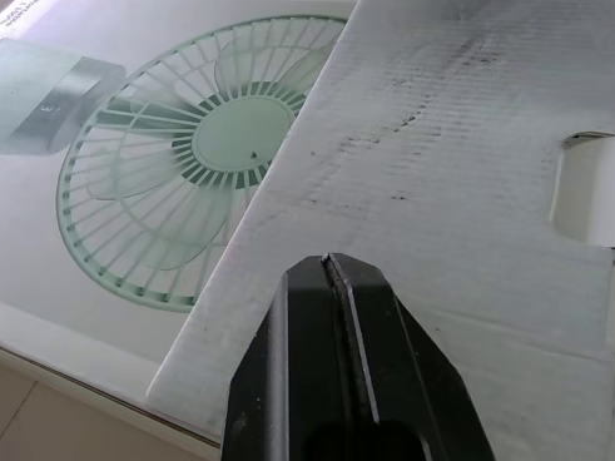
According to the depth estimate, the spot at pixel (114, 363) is 0.103m from the camera.
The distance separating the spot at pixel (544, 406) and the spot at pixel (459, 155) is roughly 0.060m.
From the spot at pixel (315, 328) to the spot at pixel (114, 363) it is 0.051m.
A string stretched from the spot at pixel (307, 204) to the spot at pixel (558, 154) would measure 0.058m.
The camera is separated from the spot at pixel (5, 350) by 0.112m.
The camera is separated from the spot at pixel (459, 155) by 0.118m.
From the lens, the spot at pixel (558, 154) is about 0.112m away.
